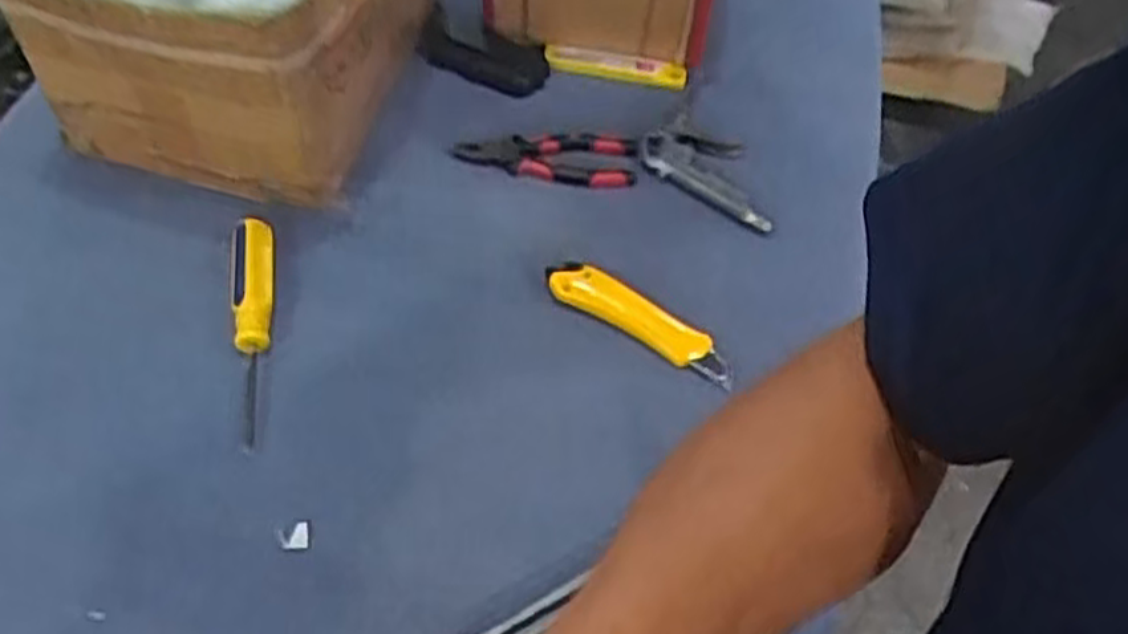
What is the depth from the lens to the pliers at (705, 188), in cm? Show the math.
Opposite edges: (637, 148), (773, 225)
Actual size across the line of sight ~ 12.9 cm
Size in the image = sqrt((773 - 637)**2 + (225 - 148)**2) = 156 px
Focal length ~ 990 px
Depth = focal length * actual size / size in the image = 990 * 12.9 / 156 = 81.9 cm
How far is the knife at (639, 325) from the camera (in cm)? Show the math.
Opposite edges: (545, 270), (730, 372)
Actual size across the line of sight ~ 16.0 cm
Size in the image = sqrt((730 - 545)**2 + (372 - 270)**2) = 211 px
Depth = focal length * actual size / size in the image = 990 * 16.0 / 211 = 75.1 cm
